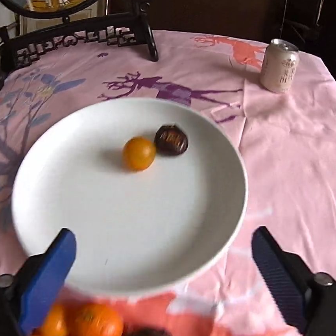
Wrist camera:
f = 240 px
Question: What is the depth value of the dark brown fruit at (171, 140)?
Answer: Roughly 28.3 centimeters.

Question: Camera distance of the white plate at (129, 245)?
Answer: Roughly 22.6 centimeters.

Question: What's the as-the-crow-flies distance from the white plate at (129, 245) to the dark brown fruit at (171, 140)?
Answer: Roughly 12.9 centimeters.

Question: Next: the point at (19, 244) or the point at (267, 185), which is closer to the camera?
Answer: The point at (19, 244).

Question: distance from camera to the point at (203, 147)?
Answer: Roughly 29.1 centimeters.

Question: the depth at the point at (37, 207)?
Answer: Roughly 23.9 centimeters.

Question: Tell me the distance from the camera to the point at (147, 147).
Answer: Roughly 26.9 centimeters.

